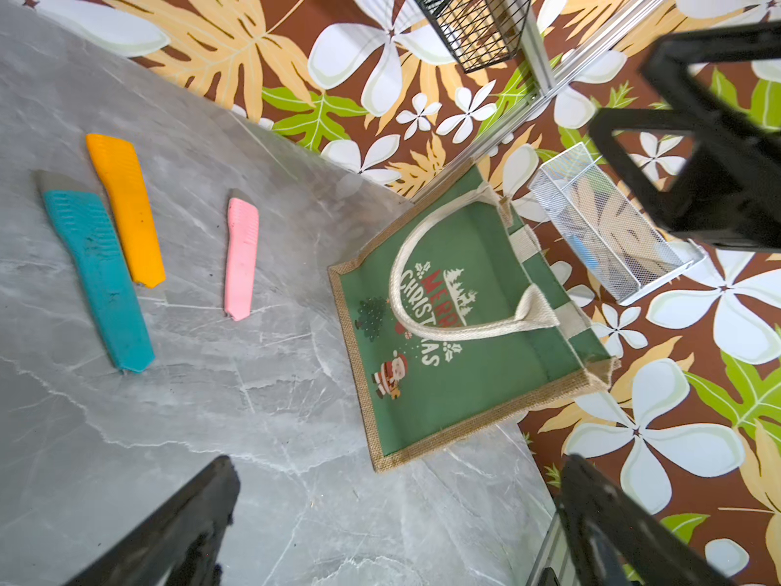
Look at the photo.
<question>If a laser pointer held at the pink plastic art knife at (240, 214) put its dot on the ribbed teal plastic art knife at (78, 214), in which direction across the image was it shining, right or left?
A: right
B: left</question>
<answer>B: left</answer>
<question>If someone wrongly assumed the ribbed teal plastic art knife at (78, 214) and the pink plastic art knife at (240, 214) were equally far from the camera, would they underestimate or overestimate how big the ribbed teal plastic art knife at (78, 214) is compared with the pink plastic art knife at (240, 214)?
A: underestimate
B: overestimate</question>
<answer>B: overestimate</answer>
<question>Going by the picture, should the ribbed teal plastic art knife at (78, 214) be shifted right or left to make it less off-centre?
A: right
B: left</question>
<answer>A: right</answer>
